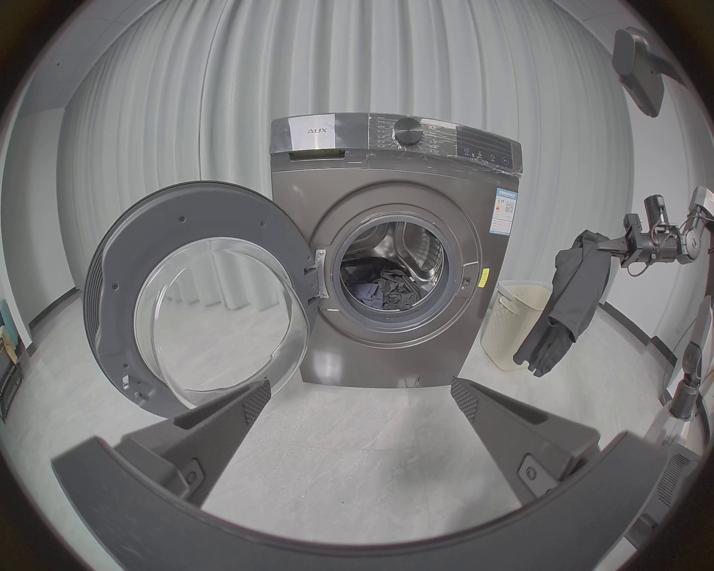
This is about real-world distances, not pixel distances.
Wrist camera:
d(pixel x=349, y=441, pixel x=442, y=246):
62.8cm.
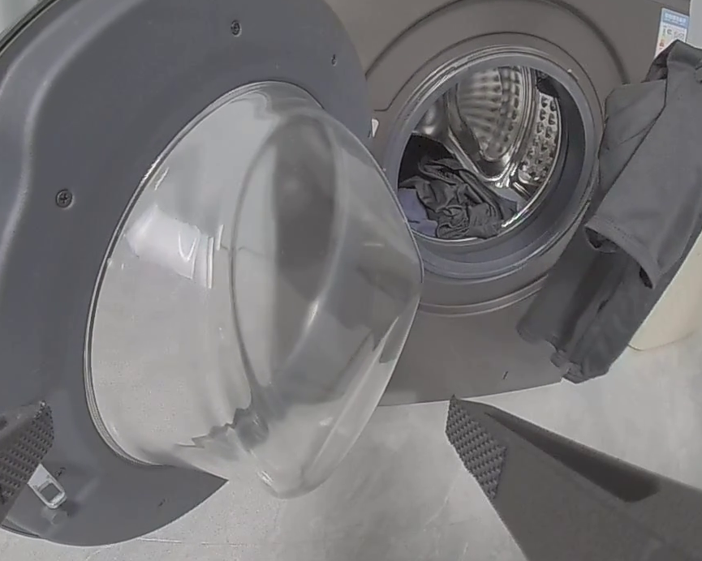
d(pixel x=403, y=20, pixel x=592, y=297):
37.3cm.
